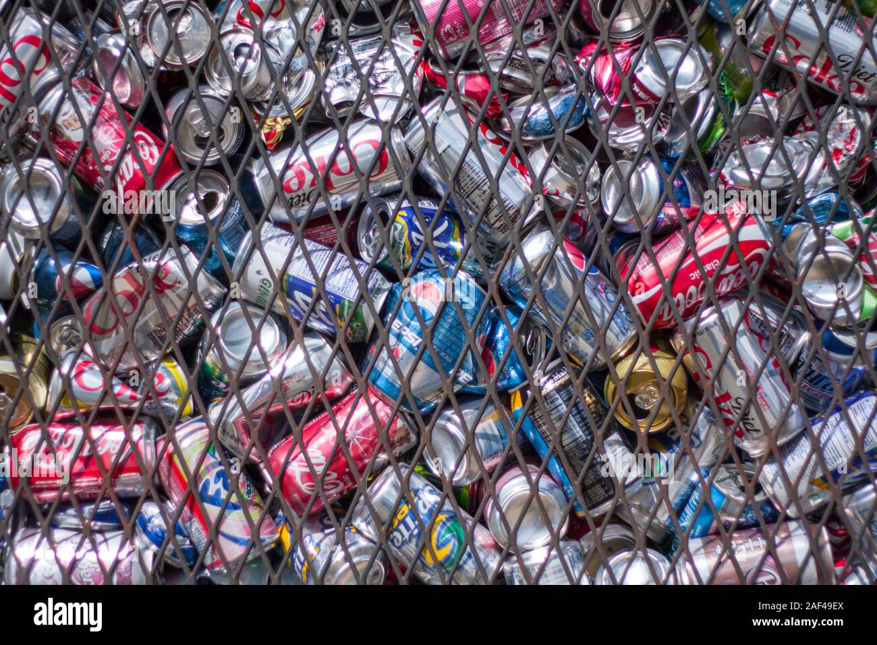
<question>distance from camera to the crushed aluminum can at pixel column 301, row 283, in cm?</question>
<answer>84.4 cm</answer>
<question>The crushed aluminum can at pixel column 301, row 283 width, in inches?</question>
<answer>2.3 in</answer>
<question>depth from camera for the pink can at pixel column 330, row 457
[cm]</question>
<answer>83.5 cm</answer>
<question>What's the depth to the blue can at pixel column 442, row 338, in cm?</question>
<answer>83.9 cm</answer>
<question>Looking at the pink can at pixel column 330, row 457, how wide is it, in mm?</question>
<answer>60 mm</answer>
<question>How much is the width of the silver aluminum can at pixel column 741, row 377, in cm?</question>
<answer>5.5 cm</answer>
